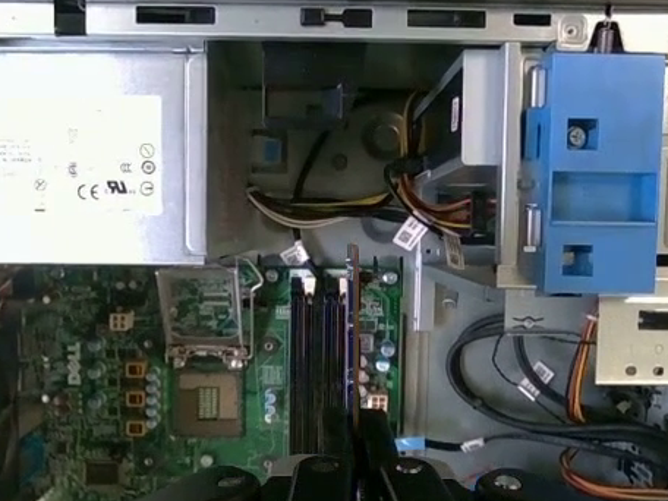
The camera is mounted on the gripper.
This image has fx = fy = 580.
Operator: How far is the spot at pixel (195, 432) away from the spot at pixel (437, 450)? Give it in cm.
Robot: 15
Operator: How far does the camera sit from the spot at pixel (355, 57)? Give it in cm.
Robot: 21
Operator: Say the depth of the spot at pixel (91, 201). Give it in cm.
Robot: 21
Operator: Does the spot at pixel (614, 265) appear deeper in the image than the spot at pixel (195, 432)? Reply YES or NO.
Robot: NO
Operator: Not the pixel distance, the real one: how far is the spot at pixel (355, 57) from the spot at pixel (614, 265)? Give it in cm.
Robot: 12
Operator: Give me the depth of the spot at pixel (59, 327). Give it in cm.
Robot: 35
Operator: need distance the spot at pixel (588, 84) to the spot at pixel (91, 201)
Give it in cm.
Robot: 18
